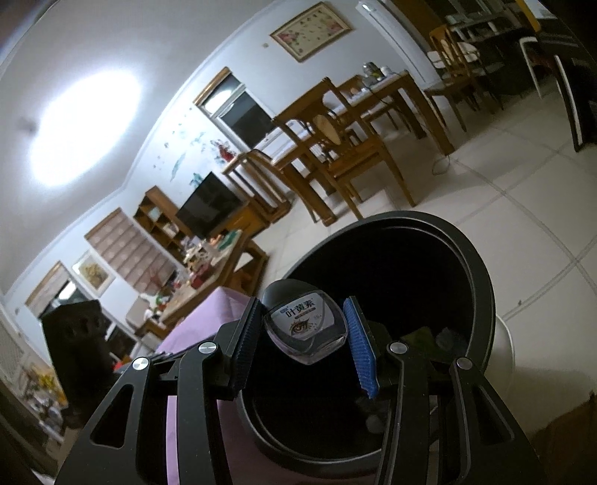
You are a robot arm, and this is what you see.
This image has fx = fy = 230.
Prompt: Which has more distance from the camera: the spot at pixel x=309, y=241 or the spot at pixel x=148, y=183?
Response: the spot at pixel x=148, y=183

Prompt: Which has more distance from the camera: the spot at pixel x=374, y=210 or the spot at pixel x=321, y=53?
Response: the spot at pixel x=321, y=53

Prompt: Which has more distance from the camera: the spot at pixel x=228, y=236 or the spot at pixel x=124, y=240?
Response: the spot at pixel x=124, y=240

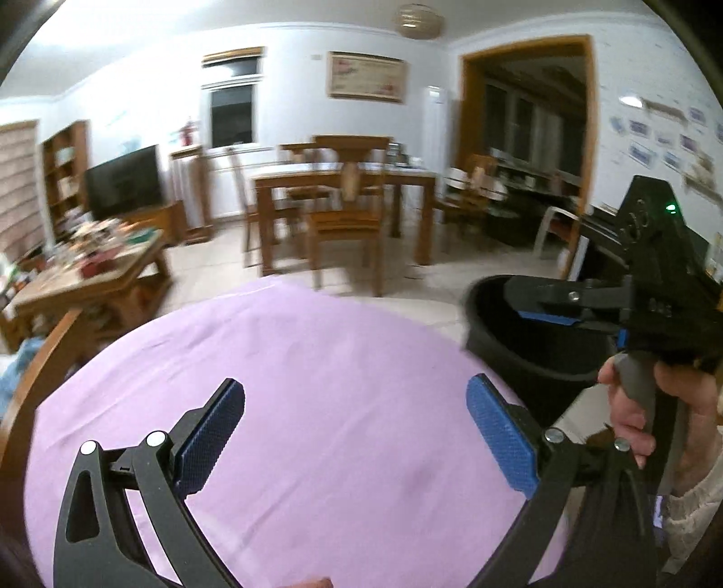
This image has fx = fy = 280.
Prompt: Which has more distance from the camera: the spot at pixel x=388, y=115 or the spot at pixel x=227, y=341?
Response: the spot at pixel x=388, y=115

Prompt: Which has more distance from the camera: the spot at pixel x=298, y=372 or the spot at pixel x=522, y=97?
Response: the spot at pixel x=522, y=97

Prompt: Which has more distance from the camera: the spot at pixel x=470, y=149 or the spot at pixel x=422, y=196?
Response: the spot at pixel x=470, y=149

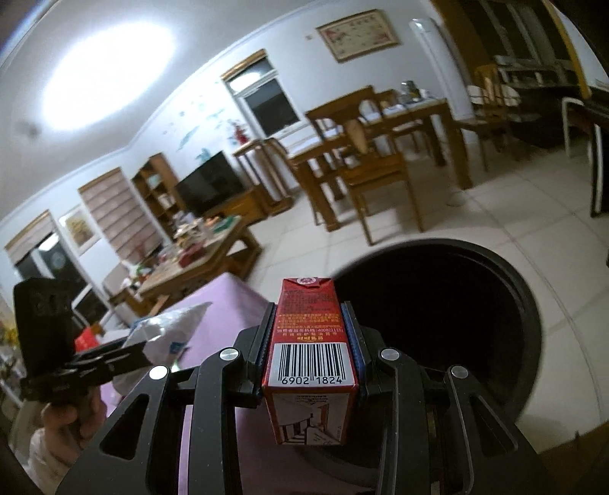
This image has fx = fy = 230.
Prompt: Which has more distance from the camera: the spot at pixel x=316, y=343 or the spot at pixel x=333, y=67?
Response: the spot at pixel x=333, y=67

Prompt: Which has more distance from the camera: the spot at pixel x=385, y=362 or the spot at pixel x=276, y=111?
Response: the spot at pixel x=276, y=111

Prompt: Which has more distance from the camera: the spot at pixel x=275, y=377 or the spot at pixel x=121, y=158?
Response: the spot at pixel x=121, y=158

